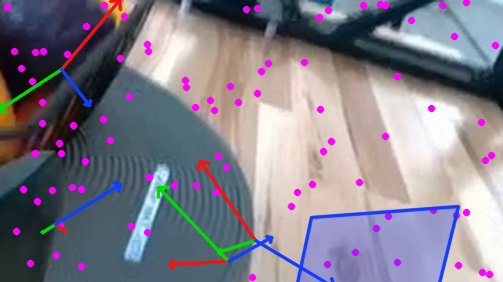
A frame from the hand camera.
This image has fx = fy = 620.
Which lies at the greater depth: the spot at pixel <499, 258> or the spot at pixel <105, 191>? the spot at pixel <499, 258>
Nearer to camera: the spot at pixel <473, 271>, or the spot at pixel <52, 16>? the spot at pixel <52, 16>
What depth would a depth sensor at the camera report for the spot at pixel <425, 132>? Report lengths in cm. 63.7 centimetres
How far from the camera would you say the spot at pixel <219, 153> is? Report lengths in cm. 47.7 centimetres
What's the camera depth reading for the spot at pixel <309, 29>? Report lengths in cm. 75.1 centimetres
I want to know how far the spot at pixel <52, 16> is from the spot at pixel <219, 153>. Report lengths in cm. 20.5 centimetres
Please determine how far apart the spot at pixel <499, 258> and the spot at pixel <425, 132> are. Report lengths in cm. 18.6 centimetres
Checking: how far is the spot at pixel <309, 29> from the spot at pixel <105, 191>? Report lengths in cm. 42.8 centimetres
